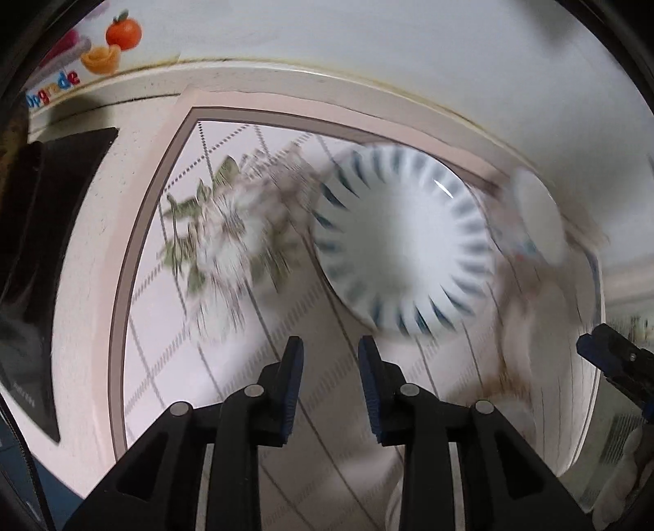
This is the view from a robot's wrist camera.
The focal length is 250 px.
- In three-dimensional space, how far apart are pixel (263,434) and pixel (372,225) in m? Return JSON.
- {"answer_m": 0.202}
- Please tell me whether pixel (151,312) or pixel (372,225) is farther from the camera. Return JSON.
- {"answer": "pixel (372,225)"}
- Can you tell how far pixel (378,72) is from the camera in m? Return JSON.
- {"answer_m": 0.209}
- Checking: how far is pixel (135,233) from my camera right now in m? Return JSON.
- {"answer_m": 0.185}
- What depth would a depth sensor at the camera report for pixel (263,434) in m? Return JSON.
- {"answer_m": 0.060}
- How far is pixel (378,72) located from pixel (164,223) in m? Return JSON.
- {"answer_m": 0.274}
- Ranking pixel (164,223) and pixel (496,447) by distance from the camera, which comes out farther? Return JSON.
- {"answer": "pixel (164,223)"}
